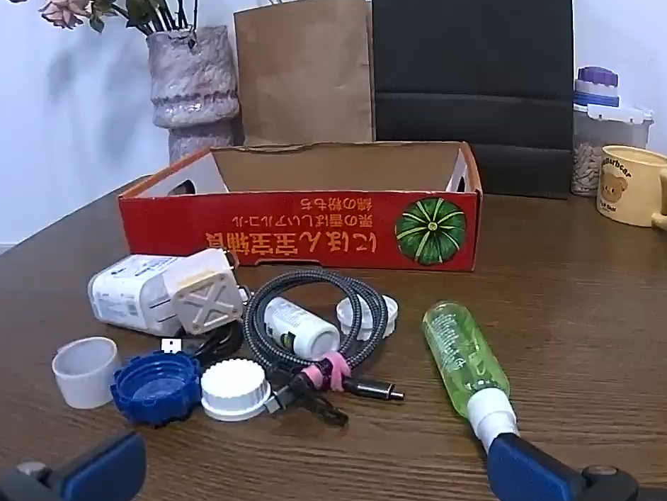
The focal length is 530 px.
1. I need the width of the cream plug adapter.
For the cream plug adapter, the width is 0.043 m.
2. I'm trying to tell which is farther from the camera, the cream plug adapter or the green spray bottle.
Given the cream plug adapter and the green spray bottle, the farther one from the lens is the cream plug adapter.
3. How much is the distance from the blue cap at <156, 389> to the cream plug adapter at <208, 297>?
The segment joining the blue cap at <156, 389> and the cream plug adapter has a length of 0.068 m.
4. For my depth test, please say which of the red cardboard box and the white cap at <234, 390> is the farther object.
When the red cardboard box and the white cap at <234, 390> are compared by camera distance, the farther is the red cardboard box.
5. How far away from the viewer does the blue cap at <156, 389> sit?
The blue cap at <156, 389> has a depth from the camera of 0.297 m.
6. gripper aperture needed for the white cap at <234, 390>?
The width across the white cap at <234, 390> works out to 0.039 m.
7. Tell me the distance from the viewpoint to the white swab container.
From the lens, the white swab container is about 0.359 m away.
